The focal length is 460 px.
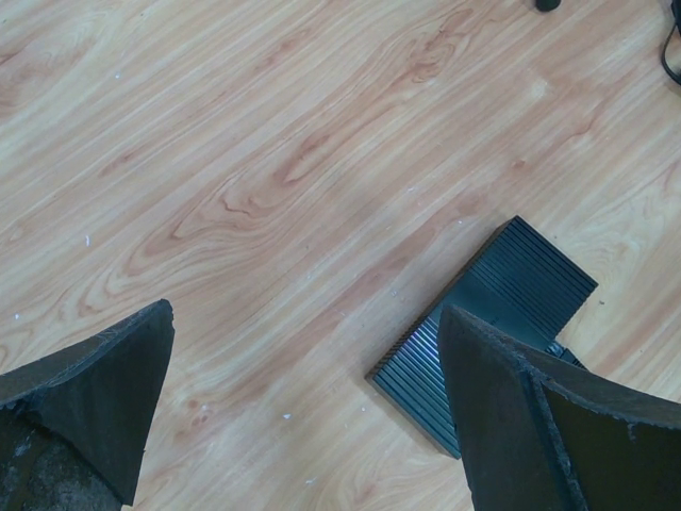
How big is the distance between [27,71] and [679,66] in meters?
0.494

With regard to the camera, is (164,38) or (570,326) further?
(164,38)

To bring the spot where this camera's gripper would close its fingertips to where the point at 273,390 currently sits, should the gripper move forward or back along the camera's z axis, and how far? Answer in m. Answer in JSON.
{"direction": "forward", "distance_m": 0.135}

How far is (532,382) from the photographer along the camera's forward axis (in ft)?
0.301

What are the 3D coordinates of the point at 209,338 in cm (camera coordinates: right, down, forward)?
(-8.4, 5.3, 28.7)

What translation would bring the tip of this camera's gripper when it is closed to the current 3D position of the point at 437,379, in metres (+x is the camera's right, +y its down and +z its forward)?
(0.068, 0.053, 0.120)

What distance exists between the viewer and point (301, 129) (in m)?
0.329

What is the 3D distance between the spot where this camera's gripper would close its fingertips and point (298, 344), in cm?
14.9

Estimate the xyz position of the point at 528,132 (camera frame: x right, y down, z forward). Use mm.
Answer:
(136, -90, 346)

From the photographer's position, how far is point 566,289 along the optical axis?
29.0cm

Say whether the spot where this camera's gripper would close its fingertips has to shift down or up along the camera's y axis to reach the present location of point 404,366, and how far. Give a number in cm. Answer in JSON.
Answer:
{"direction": "down", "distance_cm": 4.6}

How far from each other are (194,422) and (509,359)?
0.746ft

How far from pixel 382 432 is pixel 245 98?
24.7cm

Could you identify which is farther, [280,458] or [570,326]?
[570,326]

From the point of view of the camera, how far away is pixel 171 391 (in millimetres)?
277

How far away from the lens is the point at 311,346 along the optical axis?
0.292 metres

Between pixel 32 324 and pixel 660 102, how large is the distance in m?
0.473

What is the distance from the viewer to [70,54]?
0.326 meters

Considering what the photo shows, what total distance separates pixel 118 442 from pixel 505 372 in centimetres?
8.9

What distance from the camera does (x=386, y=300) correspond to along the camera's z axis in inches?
11.99

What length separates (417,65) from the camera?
0.352m

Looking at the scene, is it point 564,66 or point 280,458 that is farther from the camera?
point 564,66

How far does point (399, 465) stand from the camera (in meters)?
0.280

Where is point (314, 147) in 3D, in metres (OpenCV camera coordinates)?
(-0.019, -0.077, 0.327)

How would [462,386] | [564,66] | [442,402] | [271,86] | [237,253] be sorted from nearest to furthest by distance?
[462,386] → [442,402] → [237,253] → [271,86] → [564,66]

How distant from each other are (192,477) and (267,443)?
49 millimetres

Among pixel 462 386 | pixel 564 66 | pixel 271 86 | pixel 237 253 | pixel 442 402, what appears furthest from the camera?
pixel 564 66
